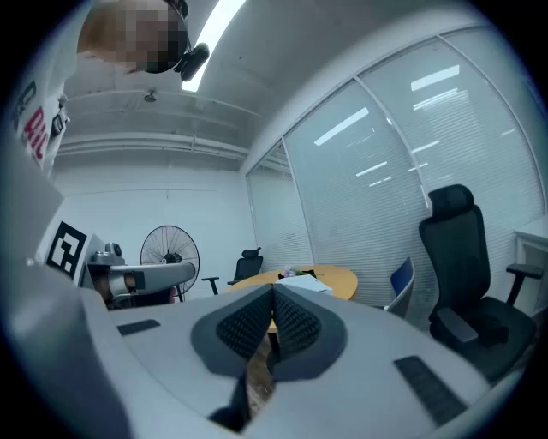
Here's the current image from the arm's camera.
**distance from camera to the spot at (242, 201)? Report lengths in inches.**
About 95.8 in.

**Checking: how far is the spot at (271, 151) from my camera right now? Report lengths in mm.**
1776 mm, roughly.

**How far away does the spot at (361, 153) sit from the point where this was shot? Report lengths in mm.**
It's about 880 mm away.

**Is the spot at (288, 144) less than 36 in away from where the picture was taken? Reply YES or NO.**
NO.

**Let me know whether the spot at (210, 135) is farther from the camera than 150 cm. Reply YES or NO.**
YES.

